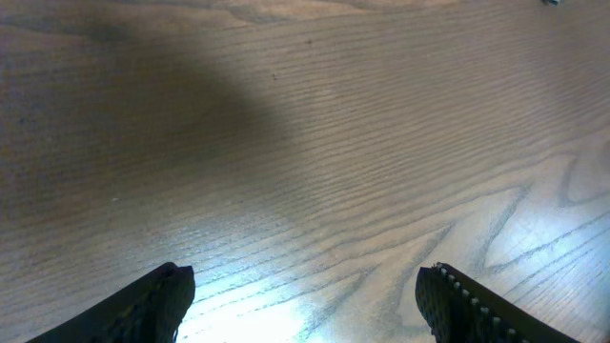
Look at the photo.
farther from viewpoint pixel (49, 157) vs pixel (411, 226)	Pixel (411, 226)
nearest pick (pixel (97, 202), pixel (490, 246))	Pixel (97, 202)
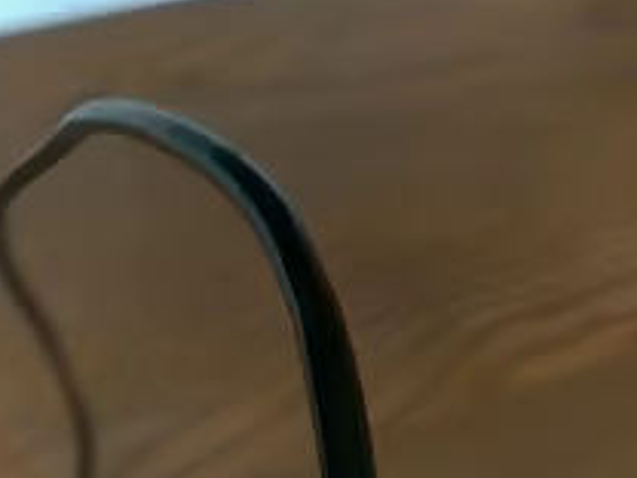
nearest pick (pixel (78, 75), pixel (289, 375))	Pixel (289, 375)
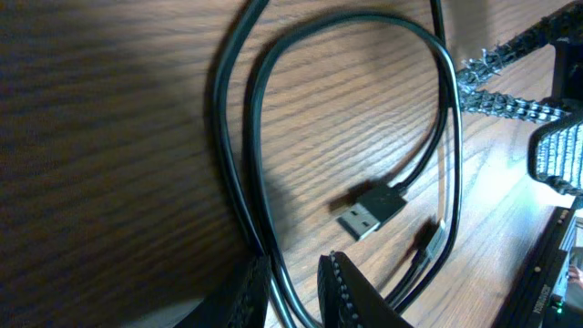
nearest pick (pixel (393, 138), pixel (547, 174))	Pixel (547, 174)
